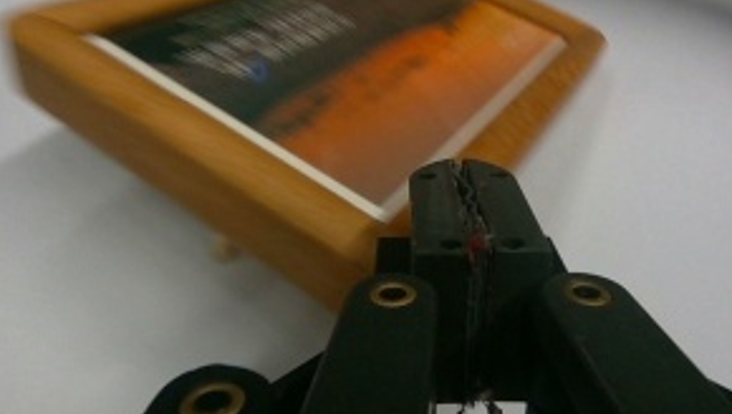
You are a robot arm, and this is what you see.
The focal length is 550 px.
Query: The point at (294, 46) — depth? Reply in plain English.
Result: Estimated at 16.9 cm.
Query: Depth to the point at (266, 369), please. Reply in plain English.
Result: The camera is 15.5 cm from the point at (266, 369).
Query: Seen from the camera, which is farther off, the point at (455, 253) or the point at (417, 39)? Reply in plain English.
Result: My answer is the point at (417, 39).
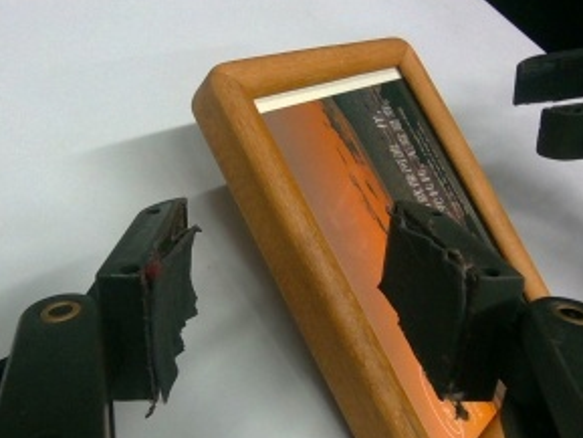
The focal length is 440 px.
Query: The point at (73, 338) — depth? Reply in plain English.
Result: Estimated at 6.1 cm.
Query: Depth to the point at (253, 279), please. Reply in plain English.
Result: The camera is 18.0 cm from the point at (253, 279).
Query: Seen from the camera, which is farther off, the point at (458, 65) or the point at (261, 307)? Reply in plain English.
Result: My answer is the point at (458, 65).
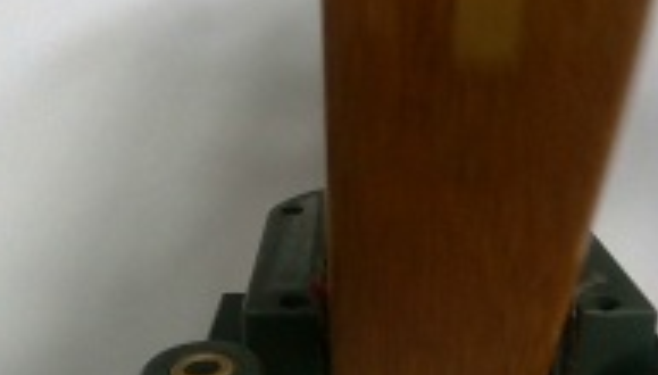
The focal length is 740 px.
Query: The point at (383, 117) — depth? Reply in plain English.
Result: Estimated at 6.1 cm.
Query: Depth to the point at (635, 138), please. Reply in plain English.
Result: The camera is 25.0 cm from the point at (635, 138).
Query: Seen from the camera, which is farther off, the point at (506, 328) or the point at (46, 32)? Reply in plain English.
Result: My answer is the point at (46, 32).
